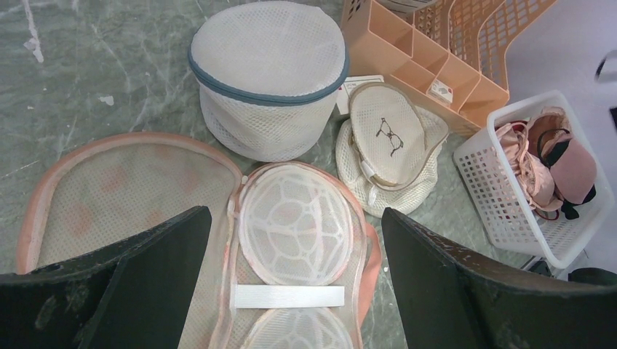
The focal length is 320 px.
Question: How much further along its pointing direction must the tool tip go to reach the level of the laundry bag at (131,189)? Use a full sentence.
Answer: In the pointing direction, the distance still to close between the jaws and the laundry bag at (131,189) is 4.1 in.

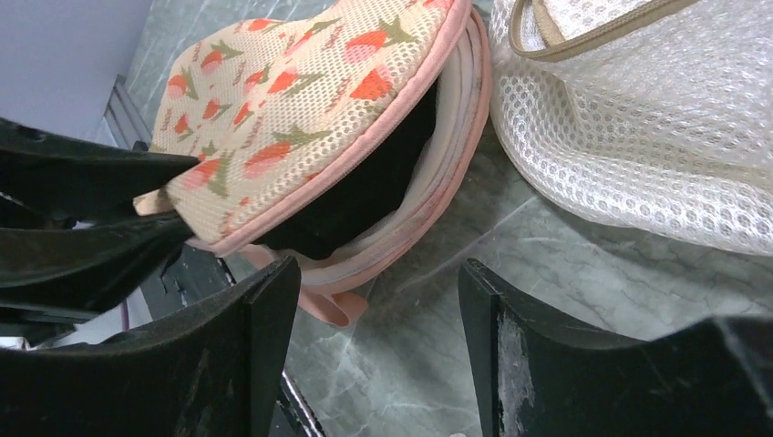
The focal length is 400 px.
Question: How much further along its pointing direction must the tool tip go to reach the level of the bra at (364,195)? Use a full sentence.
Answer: In the pointing direction, the distance still to close between the jaws and the bra at (364,195) is 1.6 in.

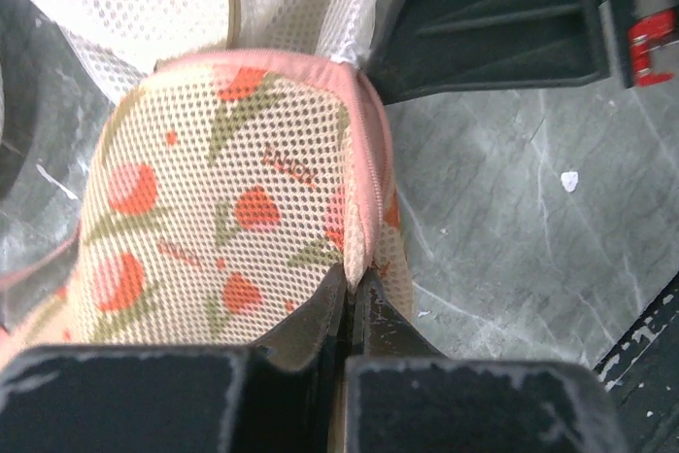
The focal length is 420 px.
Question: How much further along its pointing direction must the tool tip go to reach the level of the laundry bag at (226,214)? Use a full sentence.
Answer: In the pointing direction, the distance still to close between the jaws and the laundry bag at (226,214) is 1.1 in.

